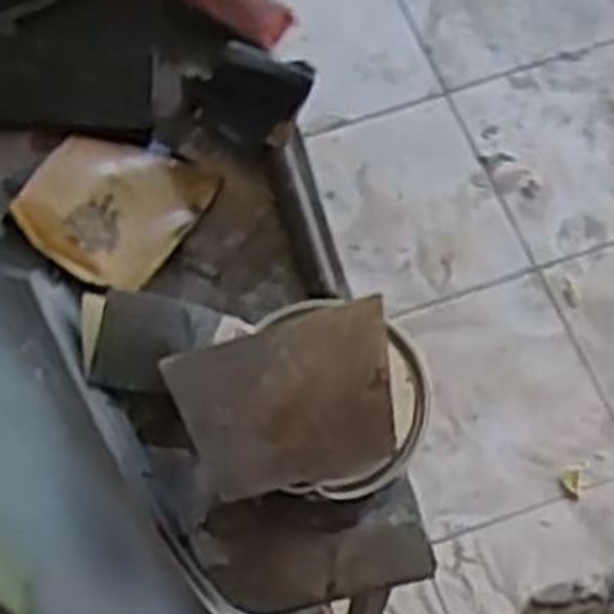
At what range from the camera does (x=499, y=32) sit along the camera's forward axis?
67.00 inches

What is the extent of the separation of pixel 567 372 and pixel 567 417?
6.0 centimetres

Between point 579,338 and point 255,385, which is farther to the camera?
point 579,338

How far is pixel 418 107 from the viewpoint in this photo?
1.645 m

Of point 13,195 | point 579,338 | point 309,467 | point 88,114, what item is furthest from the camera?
point 579,338

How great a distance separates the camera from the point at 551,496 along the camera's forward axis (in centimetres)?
138.8

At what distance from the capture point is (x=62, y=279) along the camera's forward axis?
785 mm

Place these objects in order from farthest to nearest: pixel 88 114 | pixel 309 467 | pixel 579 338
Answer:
pixel 579 338, pixel 88 114, pixel 309 467

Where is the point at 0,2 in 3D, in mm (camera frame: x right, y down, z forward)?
(-238, -235, 921)

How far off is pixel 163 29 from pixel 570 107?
859 mm

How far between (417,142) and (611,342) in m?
0.376

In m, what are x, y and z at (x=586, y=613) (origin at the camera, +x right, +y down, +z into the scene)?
(0.182, 0.200, 0.750)

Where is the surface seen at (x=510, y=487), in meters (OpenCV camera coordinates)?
(0.245, 0.218, 1.395)

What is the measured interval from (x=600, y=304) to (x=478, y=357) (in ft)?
0.581

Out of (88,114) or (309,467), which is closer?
(309,467)

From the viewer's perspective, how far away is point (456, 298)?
4.915ft

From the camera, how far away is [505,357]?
1.466 metres

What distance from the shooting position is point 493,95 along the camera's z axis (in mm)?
1662

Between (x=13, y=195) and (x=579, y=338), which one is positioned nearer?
(x=13, y=195)

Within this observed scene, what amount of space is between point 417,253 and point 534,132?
261 mm

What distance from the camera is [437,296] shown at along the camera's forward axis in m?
1.501

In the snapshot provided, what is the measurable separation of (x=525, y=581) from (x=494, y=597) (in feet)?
0.140

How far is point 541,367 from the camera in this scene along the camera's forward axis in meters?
1.466
